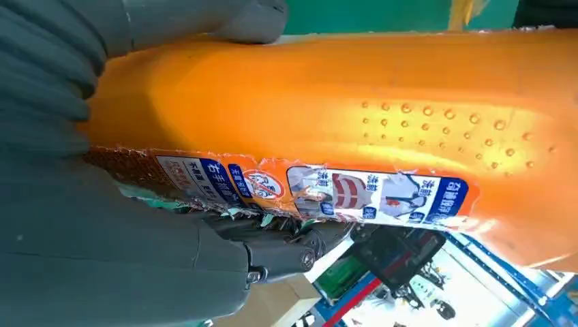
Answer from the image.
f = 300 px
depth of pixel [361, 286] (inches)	83.1
